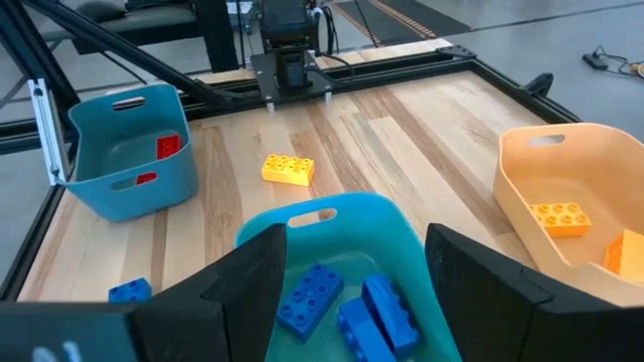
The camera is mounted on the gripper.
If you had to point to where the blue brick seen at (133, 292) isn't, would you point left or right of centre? right
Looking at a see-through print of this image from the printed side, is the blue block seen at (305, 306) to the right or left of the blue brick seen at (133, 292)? right
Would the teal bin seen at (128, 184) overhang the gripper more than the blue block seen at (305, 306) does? yes
